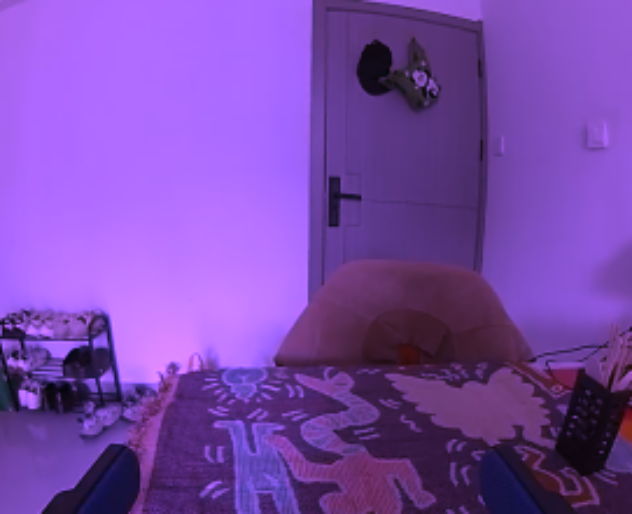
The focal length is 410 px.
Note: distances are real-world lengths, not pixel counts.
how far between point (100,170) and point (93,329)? 0.77m
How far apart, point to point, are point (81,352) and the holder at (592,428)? 2.00m
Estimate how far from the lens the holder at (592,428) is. 0.38m
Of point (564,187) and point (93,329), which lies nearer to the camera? Point (564,187)
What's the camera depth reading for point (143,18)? 1.64m
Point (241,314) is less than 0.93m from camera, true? No
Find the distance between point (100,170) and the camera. 1.74m
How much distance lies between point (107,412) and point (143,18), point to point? 1.91m
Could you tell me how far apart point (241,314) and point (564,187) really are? 1.52m
